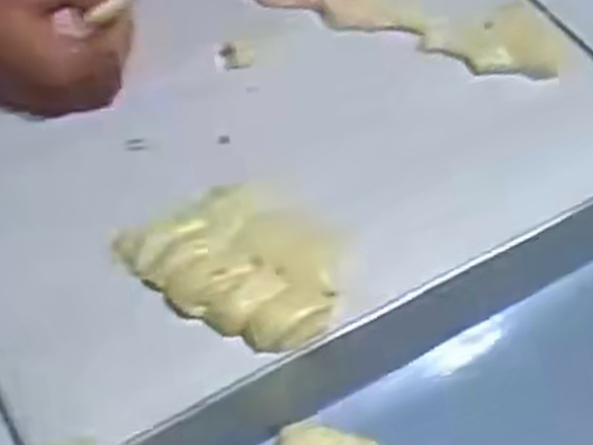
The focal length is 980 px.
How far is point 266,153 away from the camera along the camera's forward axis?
32.87 inches

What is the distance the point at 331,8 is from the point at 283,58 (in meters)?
0.058

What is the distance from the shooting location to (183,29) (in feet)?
2.724

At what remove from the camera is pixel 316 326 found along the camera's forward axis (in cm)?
64.6

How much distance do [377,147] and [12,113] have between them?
0.282m

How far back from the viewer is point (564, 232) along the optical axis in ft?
2.476

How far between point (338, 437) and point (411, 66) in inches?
13.89

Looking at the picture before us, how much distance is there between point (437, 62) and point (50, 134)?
1.007ft

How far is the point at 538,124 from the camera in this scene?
30.97 inches

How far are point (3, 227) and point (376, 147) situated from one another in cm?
28.8

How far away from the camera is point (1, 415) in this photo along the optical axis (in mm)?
663

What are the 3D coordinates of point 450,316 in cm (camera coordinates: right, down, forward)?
(12.6, 7.7, 80.1)

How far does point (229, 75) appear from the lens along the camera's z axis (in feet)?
2.728

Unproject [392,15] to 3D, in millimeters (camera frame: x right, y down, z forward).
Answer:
(80, -171, 826)

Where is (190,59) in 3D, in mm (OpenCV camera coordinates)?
(-80, -129, 828)

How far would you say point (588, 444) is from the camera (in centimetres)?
71.0

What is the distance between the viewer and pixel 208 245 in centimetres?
68.9

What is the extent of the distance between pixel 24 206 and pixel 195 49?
0.589ft
